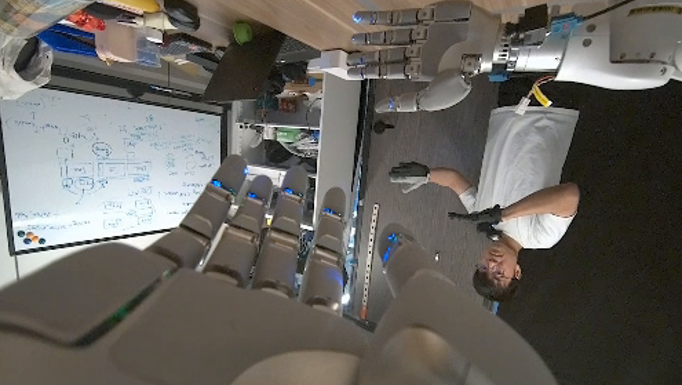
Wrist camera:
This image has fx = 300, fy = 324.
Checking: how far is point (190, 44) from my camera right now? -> Approximately 1.00 m.
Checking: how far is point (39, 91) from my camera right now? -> Approximately 1.45 m.
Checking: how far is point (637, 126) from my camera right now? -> Approximately 1.39 m.
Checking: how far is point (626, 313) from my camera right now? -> Approximately 1.46 m.
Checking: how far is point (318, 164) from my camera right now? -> Approximately 2.00 m.
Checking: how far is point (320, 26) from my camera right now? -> Approximately 0.72 m.
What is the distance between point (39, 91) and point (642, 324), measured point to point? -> Approximately 3.02 m.
